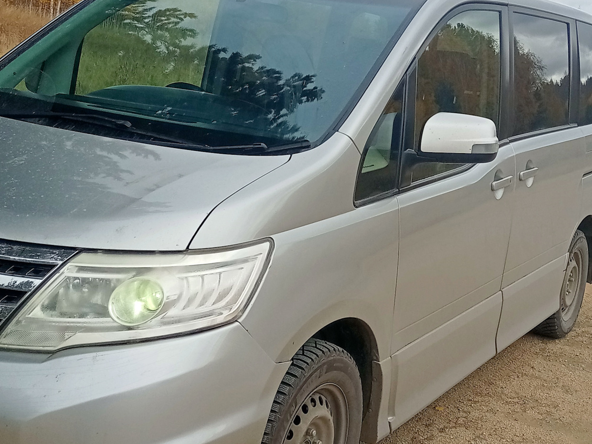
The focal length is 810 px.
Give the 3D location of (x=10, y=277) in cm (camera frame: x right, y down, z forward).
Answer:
(-71, 14, 206)

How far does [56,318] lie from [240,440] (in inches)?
23.9

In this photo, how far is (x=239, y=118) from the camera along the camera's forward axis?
2885mm

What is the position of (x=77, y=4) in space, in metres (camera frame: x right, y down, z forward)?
(-1.00, -0.99, 3.78)

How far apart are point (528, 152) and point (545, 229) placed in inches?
22.3

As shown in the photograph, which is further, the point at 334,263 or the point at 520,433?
the point at 520,433

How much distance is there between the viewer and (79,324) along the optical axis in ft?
6.75

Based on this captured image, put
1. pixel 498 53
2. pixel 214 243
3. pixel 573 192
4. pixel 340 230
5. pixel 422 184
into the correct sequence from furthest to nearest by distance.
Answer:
pixel 573 192, pixel 498 53, pixel 422 184, pixel 340 230, pixel 214 243

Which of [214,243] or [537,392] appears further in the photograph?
[537,392]

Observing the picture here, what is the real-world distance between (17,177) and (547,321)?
3.79m

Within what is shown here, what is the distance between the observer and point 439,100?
3.27 meters

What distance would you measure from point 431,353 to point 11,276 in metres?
1.85

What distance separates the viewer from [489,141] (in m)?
3.03

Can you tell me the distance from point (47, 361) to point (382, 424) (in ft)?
4.89

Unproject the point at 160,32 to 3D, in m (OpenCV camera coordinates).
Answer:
(-0.57, -0.79, 3.44)

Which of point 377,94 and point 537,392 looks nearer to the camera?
point 377,94

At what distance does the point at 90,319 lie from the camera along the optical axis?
207 cm

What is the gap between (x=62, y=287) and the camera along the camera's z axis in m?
2.06

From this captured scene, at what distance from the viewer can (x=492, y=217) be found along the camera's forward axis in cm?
362

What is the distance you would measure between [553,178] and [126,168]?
8.87ft

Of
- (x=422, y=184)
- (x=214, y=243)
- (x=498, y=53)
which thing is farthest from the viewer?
(x=498, y=53)

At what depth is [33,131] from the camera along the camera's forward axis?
2702 mm

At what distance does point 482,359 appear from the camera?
3.87 metres
